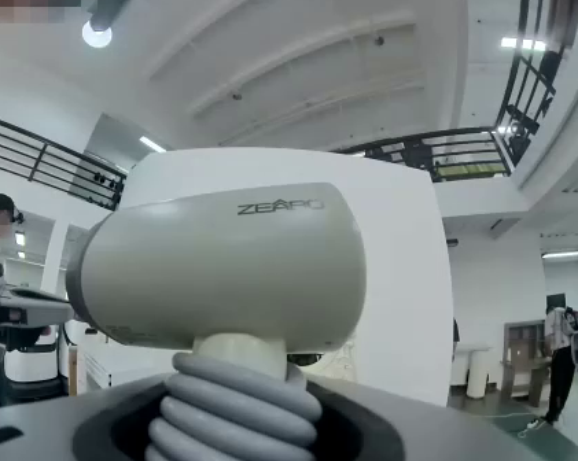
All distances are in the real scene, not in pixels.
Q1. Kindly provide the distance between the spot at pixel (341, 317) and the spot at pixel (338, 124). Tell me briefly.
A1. It comes to 592.4 centimetres.

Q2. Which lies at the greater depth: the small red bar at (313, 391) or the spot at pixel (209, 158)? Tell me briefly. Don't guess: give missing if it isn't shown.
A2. missing

